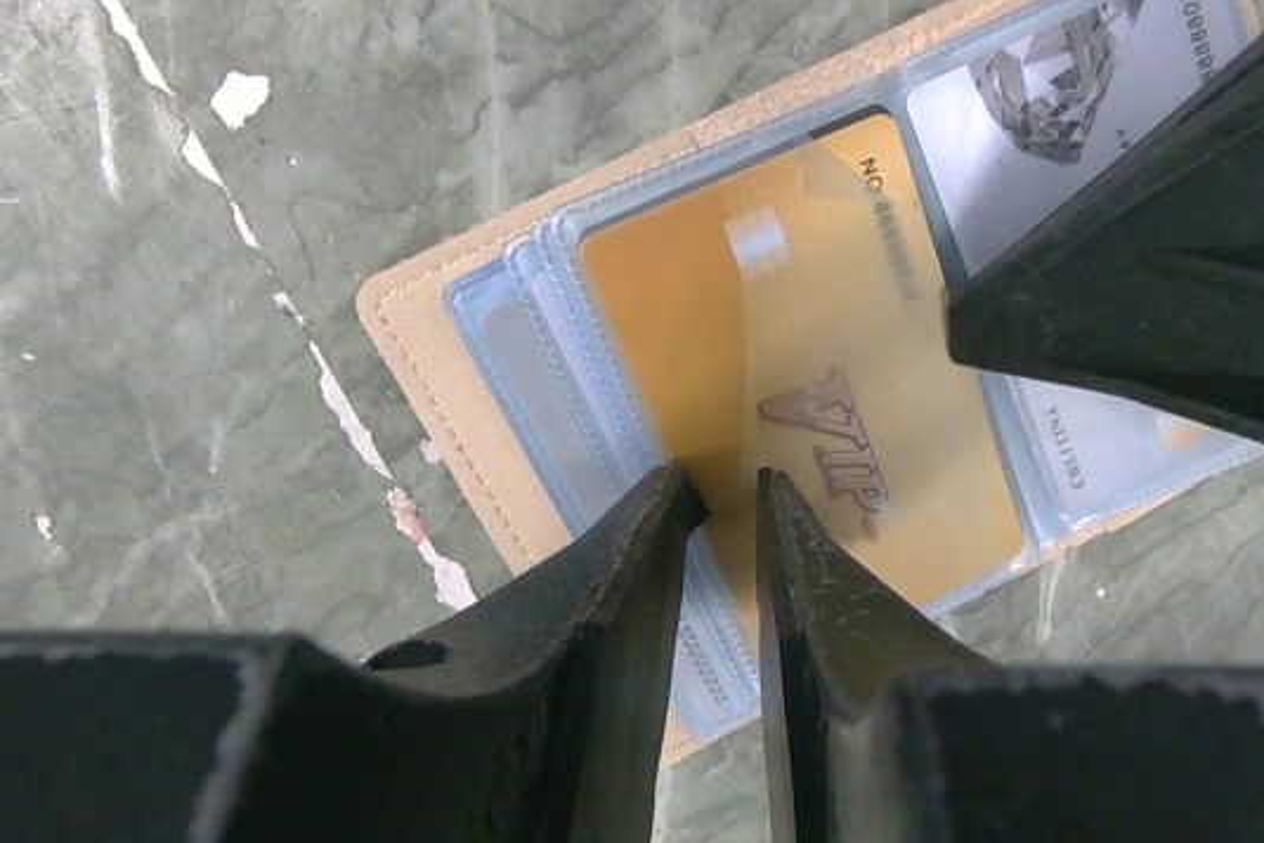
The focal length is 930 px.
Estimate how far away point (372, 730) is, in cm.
3.6
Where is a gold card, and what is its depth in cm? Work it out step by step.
Location: (773, 298)
Edge pixels: (672, 455), (944, 340)
Span in the image = sqrt((944 - 672)^2 + (455 - 340)^2) = 295 px
True span: about 4.9 cm
Distance = focal length * true span / span in the image = 930 * 4.9 / 295 = 15.4 cm
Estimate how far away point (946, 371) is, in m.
0.16
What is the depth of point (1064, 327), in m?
0.14
